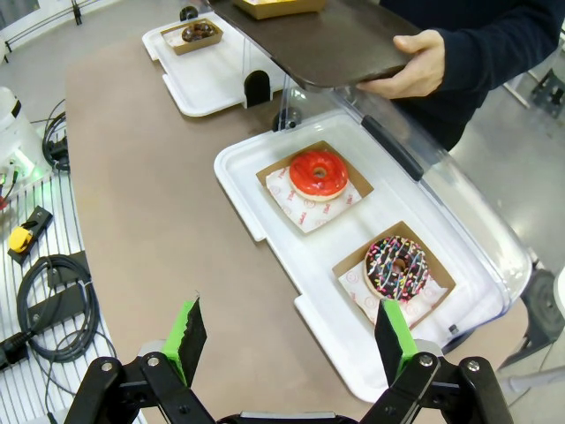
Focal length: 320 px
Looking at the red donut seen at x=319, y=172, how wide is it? I'd put it at 0.092 m.
